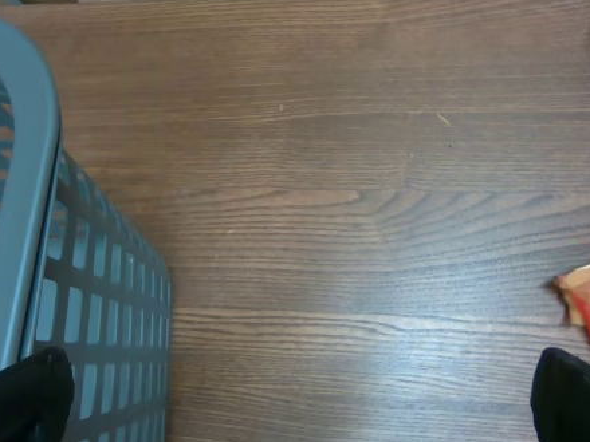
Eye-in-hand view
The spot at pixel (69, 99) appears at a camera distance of 51.2 centimeters.
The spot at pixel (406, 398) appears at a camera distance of 38.0 centimeters.
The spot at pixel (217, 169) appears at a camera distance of 46.5 centimeters.
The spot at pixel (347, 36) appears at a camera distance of 49.9 centimeters.
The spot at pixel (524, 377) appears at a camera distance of 37.5 centimeters.
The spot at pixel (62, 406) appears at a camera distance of 8.7 centimeters.
